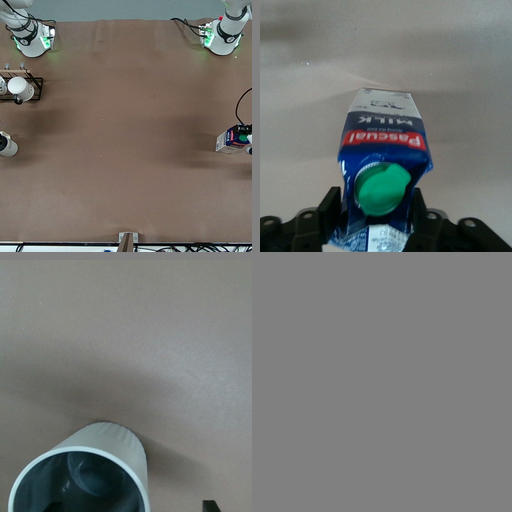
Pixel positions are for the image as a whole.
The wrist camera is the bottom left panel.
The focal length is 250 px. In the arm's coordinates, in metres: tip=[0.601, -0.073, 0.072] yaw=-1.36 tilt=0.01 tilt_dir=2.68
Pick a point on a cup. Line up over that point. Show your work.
Cup: at (111, 446)
Spot straight below the gripper: (133, 507)
Error right in the image ≈ -0.012 m
Error up in the image ≈ 0.043 m
Image right, in the arm's axes = (cos(yaw), sin(yaw)) = (cos(-1.36), sin(-1.36)) = (0.209, -0.978)
Image up, in the arm's axes = (-sin(yaw), cos(yaw)) = (0.978, 0.209)
Move = error right × image right + error up × image up = -0.012 × (0.209, -0.978) + 0.043 × (0.978, 0.209) = (0.040, 0.021) m
Target = tip + move = (0.601, -0.073) + (0.040, 0.021) = (0.641, -0.052) m
Length of the move = √(0.040² + 0.021²) = 0.045 m
Already lined up (within 0.02 m)? 0.045 ≥ 0.02, so no
